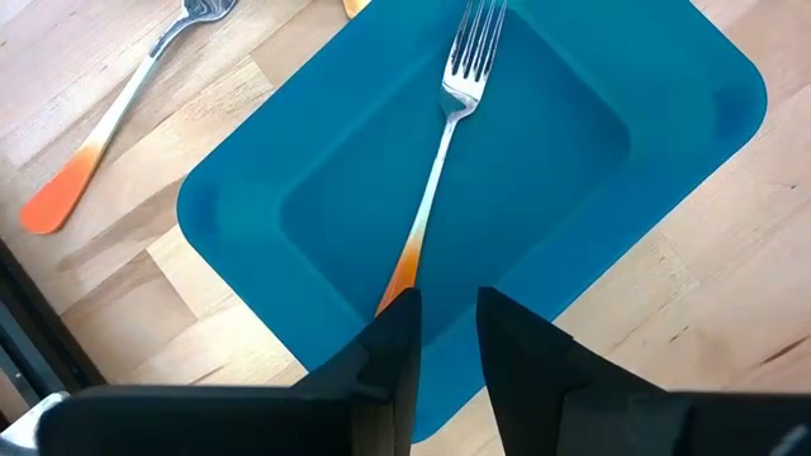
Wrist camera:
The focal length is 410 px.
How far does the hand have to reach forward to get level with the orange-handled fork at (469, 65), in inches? Approximately 4.8 inches.
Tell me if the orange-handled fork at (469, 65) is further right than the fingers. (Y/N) Y
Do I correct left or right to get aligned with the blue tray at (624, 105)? Right, judging by the image.
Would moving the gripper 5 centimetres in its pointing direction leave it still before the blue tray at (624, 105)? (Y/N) Y
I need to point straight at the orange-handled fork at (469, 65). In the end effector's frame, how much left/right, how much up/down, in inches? You'd move 0.8 inches to the right and 2.5 inches up.
